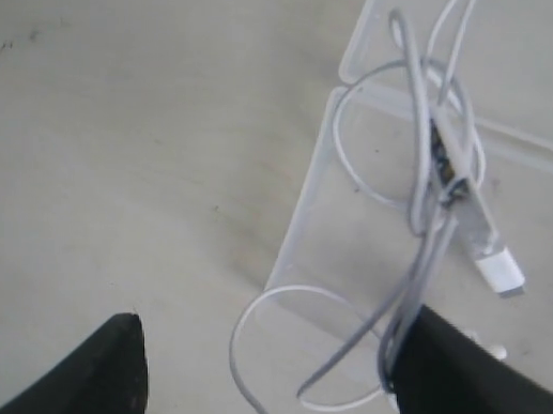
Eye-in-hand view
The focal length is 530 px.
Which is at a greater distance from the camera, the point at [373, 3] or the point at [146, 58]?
the point at [146, 58]
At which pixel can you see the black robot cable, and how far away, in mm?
can't see any black robot cable
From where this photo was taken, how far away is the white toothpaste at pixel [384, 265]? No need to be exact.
not in frame
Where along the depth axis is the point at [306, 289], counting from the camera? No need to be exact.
209 millimetres
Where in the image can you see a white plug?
[498, 273]
